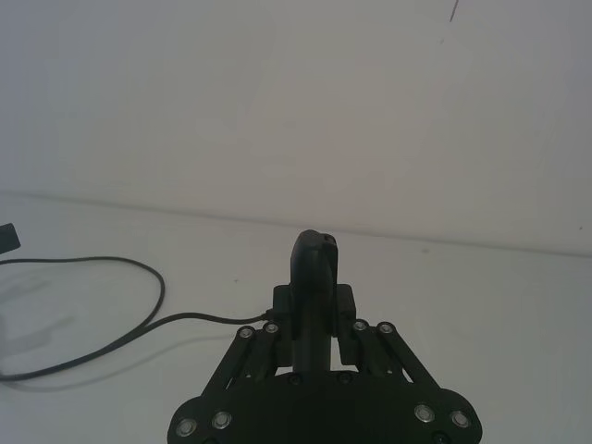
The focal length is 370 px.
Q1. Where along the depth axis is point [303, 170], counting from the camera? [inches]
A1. The camera is 21.7 inches from point [303, 170].

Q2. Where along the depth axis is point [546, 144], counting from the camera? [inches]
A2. Looks like 18.9 inches.

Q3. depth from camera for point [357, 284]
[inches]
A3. The depth is 17.5 inches.

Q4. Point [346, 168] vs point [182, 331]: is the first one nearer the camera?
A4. no

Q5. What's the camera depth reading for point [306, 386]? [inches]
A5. Looks like 4.2 inches.

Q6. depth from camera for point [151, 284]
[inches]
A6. I'd estimate 17.3 inches.

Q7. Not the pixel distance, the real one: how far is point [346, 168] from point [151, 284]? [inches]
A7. I'd say 12.2 inches.

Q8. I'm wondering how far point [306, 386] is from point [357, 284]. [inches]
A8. Best guess: 13.7 inches.

